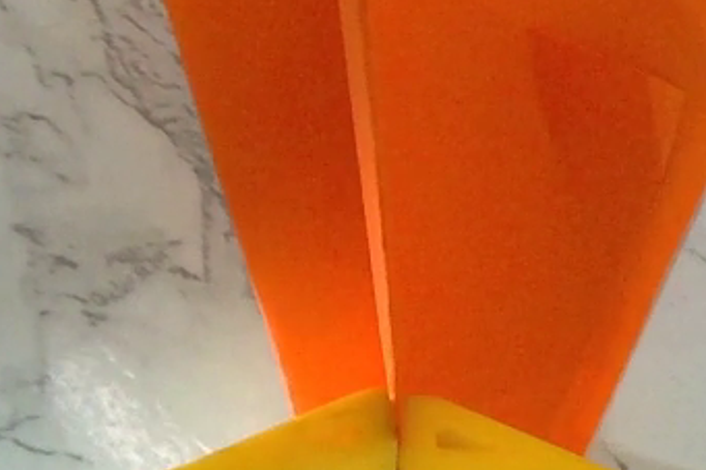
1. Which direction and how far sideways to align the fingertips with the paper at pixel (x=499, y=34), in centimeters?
1.3 centimeters to the right
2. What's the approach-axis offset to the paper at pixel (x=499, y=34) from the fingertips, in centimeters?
3.5 centimeters
